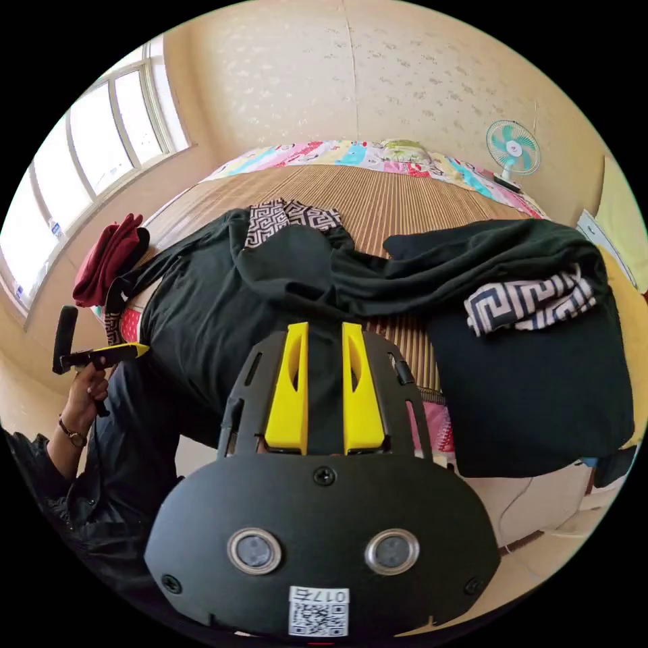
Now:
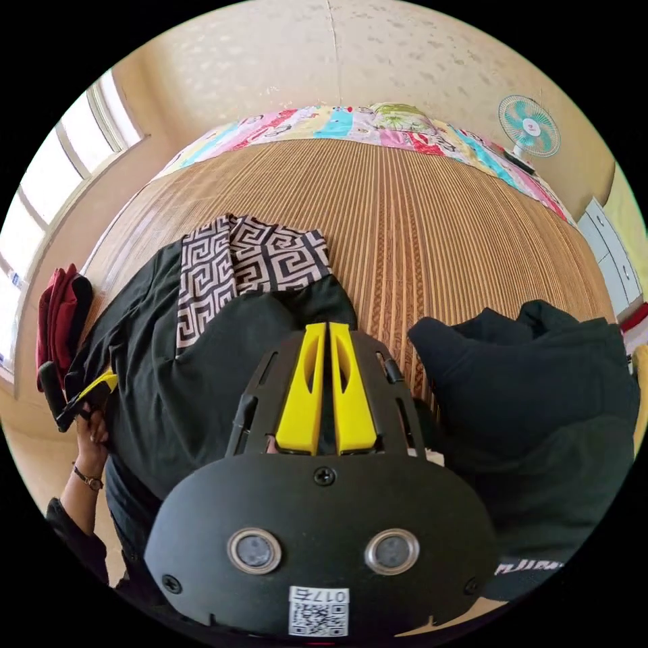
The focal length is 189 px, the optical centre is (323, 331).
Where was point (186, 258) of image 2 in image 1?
[254, 214]
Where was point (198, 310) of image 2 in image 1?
[263, 232]
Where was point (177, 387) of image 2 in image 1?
[242, 262]
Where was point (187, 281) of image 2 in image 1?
[255, 222]
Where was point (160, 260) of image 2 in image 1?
[230, 213]
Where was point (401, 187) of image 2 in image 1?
[391, 193]
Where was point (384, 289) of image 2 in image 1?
[372, 232]
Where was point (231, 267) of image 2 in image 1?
[286, 216]
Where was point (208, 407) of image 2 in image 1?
[262, 270]
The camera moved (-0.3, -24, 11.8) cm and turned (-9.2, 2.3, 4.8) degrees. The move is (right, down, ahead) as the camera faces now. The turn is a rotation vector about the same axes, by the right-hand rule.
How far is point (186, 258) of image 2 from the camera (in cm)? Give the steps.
Same point in image 1: (254, 214)
Lens distortion: too large to triangulate
Depth by eye: about 25.7 cm
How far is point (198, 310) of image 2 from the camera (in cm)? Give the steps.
Same point in image 1: (263, 232)
Lens distortion: too large to triangulate
Depth by eye: about 22.2 cm
